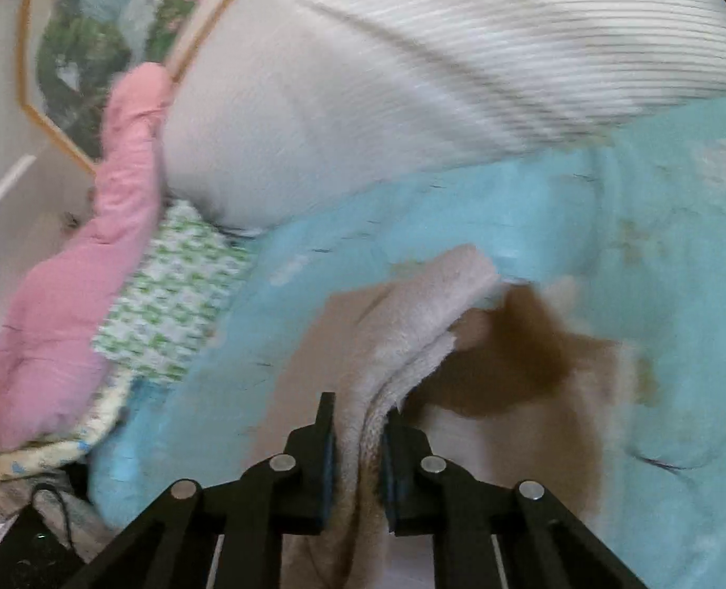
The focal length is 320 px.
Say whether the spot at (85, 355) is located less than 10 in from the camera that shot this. No
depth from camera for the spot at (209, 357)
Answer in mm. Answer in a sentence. The spot at (209, 357) has a depth from the camera of 558 mm.
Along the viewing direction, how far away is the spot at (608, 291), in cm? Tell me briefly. The spot at (608, 291) is at a depth of 19.6 cm.
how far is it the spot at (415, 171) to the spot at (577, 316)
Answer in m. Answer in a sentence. In the real scene, the spot at (415, 171) and the spot at (577, 316) are separated by 0.285 m, point to point.
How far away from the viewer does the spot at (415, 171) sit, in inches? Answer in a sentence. Measured from the camera, the spot at (415, 171) is 16.1 in away.
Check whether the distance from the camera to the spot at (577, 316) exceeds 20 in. No
